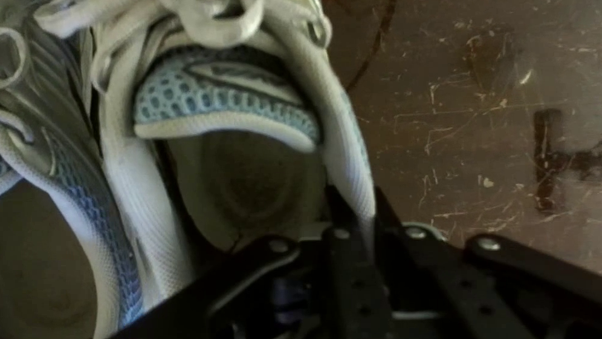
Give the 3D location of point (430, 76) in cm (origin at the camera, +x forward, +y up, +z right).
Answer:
(28.3, 5.9, 8.1)

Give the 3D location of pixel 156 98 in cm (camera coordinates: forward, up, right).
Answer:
(11.7, 1.9, -3.9)

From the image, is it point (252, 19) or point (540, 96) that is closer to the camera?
point (252, 19)

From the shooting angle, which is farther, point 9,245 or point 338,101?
point 9,245

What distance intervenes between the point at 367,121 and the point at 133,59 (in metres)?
0.18

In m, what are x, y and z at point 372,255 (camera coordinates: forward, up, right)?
(0.136, -0.026, 0.021)

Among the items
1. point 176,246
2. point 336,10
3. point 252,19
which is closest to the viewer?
point 252,19

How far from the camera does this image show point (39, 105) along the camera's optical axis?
0.16 meters

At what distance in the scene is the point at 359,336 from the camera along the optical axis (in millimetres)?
80

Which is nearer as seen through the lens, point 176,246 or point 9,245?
point 176,246

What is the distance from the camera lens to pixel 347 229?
13.1 cm

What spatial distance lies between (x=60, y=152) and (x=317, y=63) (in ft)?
0.33

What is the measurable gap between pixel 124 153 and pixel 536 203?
0.893 feet

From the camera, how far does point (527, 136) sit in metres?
0.30

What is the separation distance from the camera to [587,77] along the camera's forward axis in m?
0.30

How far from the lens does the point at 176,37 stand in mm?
120

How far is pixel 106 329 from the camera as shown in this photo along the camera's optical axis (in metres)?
0.17

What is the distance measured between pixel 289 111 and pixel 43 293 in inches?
6.52

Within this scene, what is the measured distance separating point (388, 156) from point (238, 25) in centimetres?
18.3

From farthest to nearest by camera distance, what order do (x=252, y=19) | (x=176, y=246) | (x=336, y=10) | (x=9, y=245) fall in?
(x=336, y=10)
(x=9, y=245)
(x=176, y=246)
(x=252, y=19)

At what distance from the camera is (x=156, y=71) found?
0.393 ft

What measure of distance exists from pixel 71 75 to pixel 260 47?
10.1 cm

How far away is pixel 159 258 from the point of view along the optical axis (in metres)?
0.14
